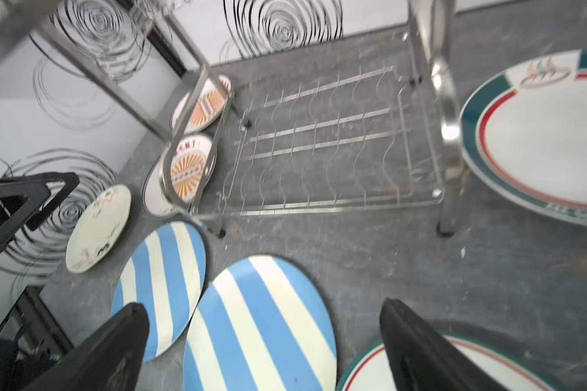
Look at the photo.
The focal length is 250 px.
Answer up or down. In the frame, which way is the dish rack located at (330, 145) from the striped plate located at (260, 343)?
Up.
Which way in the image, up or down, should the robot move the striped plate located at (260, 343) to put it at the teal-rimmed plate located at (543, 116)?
Up.
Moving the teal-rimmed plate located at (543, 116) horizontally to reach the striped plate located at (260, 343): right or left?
Left.
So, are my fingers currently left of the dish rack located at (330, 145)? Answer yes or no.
Yes.
